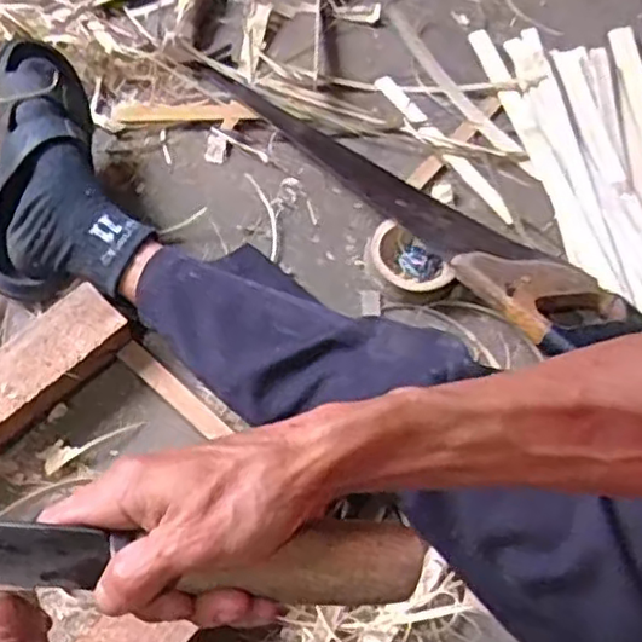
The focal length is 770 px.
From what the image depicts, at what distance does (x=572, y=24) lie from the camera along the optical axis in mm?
996

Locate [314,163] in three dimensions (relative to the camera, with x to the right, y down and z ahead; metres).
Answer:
(-0.009, -0.160, 0.802)

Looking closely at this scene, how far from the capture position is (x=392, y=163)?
81.9cm

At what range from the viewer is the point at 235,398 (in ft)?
1.937

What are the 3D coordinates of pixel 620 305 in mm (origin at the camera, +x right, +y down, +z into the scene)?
(260, -13, 719)

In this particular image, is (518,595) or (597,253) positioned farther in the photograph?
(597,253)

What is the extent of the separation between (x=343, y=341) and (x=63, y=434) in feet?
0.832

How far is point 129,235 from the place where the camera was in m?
0.639

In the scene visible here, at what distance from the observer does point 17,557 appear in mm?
298

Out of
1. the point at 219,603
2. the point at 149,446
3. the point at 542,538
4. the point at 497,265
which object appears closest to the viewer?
the point at 219,603

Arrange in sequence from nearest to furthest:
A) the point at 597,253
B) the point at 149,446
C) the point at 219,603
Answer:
the point at 219,603
the point at 149,446
the point at 597,253

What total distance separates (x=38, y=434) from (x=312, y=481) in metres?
0.404

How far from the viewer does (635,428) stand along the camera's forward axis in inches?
12.92

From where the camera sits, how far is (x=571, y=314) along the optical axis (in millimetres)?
732

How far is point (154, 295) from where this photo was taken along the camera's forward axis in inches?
24.33

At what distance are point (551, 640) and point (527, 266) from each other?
1.110ft

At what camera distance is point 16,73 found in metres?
0.685

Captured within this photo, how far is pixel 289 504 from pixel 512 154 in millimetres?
655

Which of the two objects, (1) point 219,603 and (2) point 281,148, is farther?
(2) point 281,148

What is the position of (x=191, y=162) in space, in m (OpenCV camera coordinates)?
(-0.136, -0.164, 0.797)

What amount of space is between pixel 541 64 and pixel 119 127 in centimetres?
47.8

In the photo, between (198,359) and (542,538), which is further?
(198,359)

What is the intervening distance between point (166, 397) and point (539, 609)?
0.327 m
